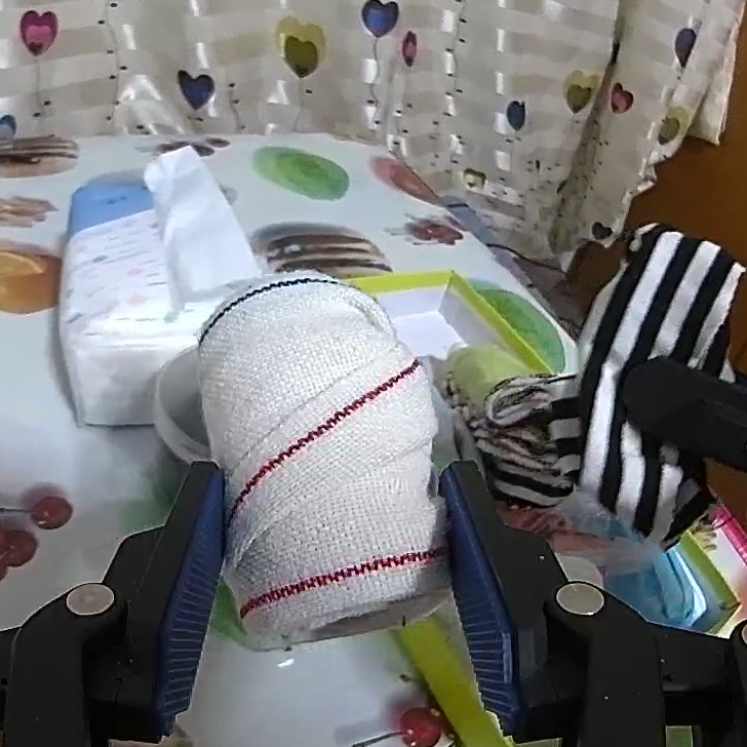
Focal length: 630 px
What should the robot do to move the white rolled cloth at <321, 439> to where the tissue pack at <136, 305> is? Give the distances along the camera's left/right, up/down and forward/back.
Left 83 mm, then up 26 mm, then forward 159 mm.
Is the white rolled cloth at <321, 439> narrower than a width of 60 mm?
Yes.
